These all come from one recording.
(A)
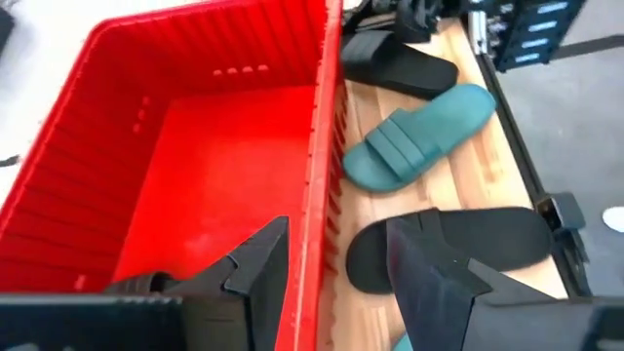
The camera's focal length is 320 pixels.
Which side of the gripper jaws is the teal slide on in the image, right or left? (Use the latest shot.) Right.
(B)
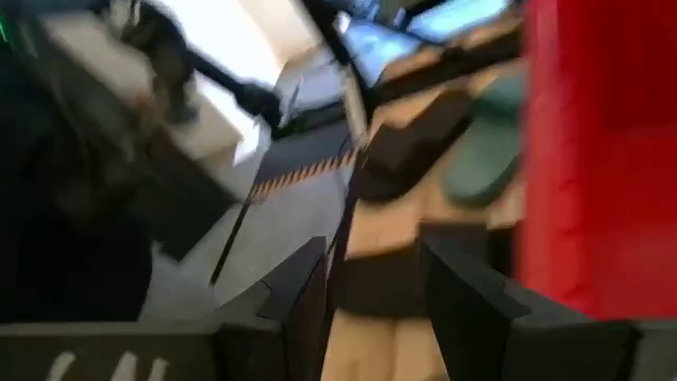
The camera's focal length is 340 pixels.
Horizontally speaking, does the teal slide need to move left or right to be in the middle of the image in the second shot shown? Left.
